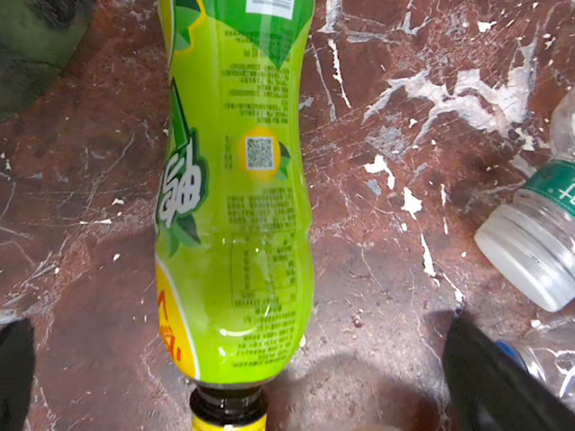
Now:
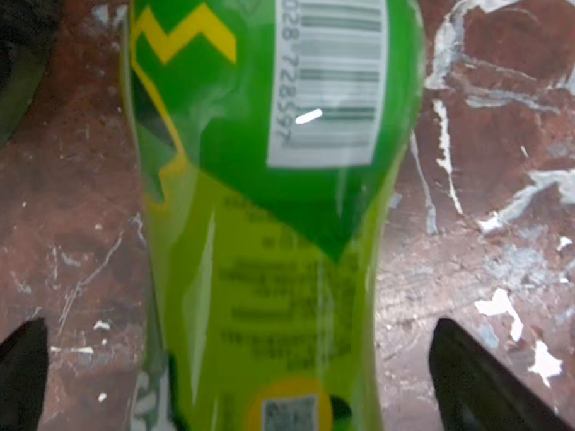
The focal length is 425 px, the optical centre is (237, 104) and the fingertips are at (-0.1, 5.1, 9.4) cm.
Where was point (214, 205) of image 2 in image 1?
[219, 36]
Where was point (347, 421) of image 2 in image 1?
[287, 159]
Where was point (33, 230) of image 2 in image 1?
[71, 136]
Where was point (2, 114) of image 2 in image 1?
[63, 48]
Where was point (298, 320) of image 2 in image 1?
[261, 96]
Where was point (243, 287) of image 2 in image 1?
[234, 78]
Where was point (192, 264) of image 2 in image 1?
[207, 72]
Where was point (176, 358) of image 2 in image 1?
[197, 129]
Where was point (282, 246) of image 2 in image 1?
[253, 55]
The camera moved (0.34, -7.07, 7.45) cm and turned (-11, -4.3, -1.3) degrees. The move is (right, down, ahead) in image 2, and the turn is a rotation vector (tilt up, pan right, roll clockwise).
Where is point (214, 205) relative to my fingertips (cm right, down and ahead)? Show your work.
In image 1: (219, 36)
Lens distortion: small
With the camera's turn undone = (219, 36) rotated by (11, 4.3, 1.3) degrees = (253, -51)
Disparity in y = -51 - 205 = -256 px
Pixels from centre = -51 - 104 = -155 px
Depth = (focal length × move down - pixels from centre × move ahead) / disparity = (425 × (-7.07) - (-155) × 7.45) / (-256) = (-3004.75 - (-1154.75)) / (-256) = -1850 / (-256) = 7.2 cm
Right of the camera = (x - centre x) × depth / focal length = (214 - 237) × 7.2 / 425 = -0.4 cm
Down from the camera = (y - centre y) × depth / focal length = (205 - 104) × 7.2 / 425 = 1.7 cm
From the fingertips = (right, down, depth) - fingertips = (-0.4, 1.7, 7.2) - (-0.1, 5.1, 9.4) = (-0.3, -3.4, -2.2) cm
Between the fingers? no
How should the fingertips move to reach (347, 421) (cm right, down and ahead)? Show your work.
In image 1: (287, 159)
Lens distortion: small
With the camera's turn undone = (287, 159) rotated by (11, 4.3, 1.3) degrees = (319, 79)
Disparity in y = 79 - 421 = -342 px
Pixels from centre = 79 - 104 = -25 px
Depth = (focal length × move down - pixels from centre × move ahead) / disparity = (425 × (-7.07) - (-25) × 7.45) / (-342) = (-3004.75 - (-186.25)) / (-342) = -2818.5 / (-342) = 8.2 cm
Right of the camera ≈ 2.1 cm
Down from the camera ≈ 5.8 cm
From the fingertips = (right, down, depth) - fingertips = (2.1, 5.8, 8.2) - (-0.1, 5.1, 9.4) = (2.2, 0.7, -1.2) cm
Between the fingers? maybe
